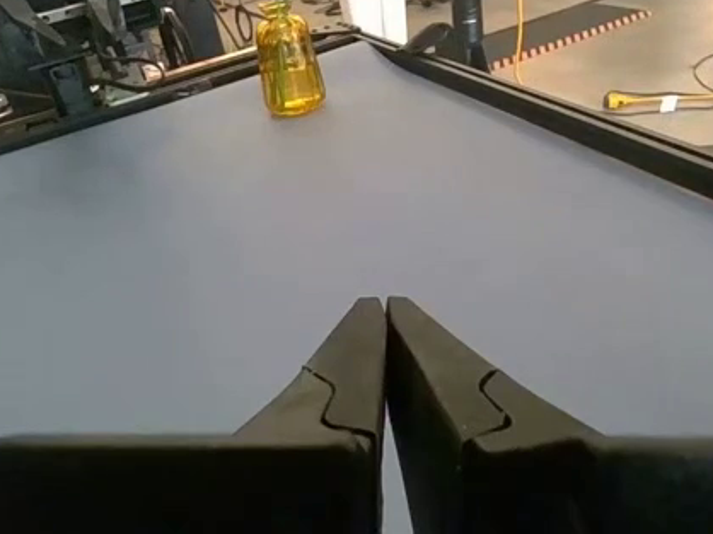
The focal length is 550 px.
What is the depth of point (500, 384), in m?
0.070
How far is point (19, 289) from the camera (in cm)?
38.9
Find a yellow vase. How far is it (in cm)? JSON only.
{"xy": [294, 87], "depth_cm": 57.5}
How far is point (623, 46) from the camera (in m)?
3.005
